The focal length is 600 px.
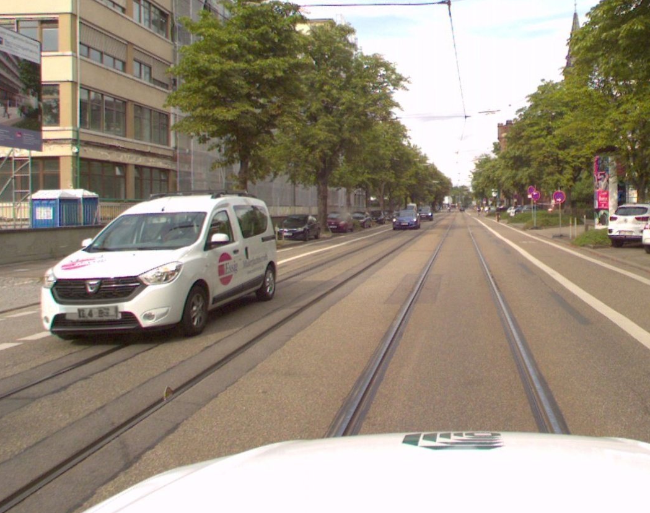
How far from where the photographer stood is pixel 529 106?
1682 inches

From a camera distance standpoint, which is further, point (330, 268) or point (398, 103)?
point (398, 103)

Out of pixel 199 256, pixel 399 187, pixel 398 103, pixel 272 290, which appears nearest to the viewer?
pixel 199 256

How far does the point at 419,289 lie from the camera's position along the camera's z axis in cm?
1144

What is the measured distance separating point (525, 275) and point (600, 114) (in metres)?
14.3

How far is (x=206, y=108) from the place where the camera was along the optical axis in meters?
24.0

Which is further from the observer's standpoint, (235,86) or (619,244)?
(235,86)

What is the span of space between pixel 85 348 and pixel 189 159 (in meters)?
45.3

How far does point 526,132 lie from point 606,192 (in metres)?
15.7

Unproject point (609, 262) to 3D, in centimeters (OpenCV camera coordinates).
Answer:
(799, 20, 1572)

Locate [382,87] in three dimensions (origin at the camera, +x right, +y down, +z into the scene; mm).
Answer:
(3626, -10068, 35585)

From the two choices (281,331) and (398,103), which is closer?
(281,331)

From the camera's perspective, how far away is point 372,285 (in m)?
11.9

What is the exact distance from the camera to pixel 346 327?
25.5ft

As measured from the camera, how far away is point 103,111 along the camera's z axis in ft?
131

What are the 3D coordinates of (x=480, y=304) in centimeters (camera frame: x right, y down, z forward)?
(247, 74, 918)

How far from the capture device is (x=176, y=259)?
8.09 meters

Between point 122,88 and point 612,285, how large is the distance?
37.6m

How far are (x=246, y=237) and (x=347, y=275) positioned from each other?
5.29 meters

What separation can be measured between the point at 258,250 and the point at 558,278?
20.8 feet

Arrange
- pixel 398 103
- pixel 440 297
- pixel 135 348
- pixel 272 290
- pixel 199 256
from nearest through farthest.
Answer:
pixel 135 348 < pixel 199 256 < pixel 440 297 < pixel 272 290 < pixel 398 103

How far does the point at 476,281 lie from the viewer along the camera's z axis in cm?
1198

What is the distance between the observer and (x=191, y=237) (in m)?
10.3
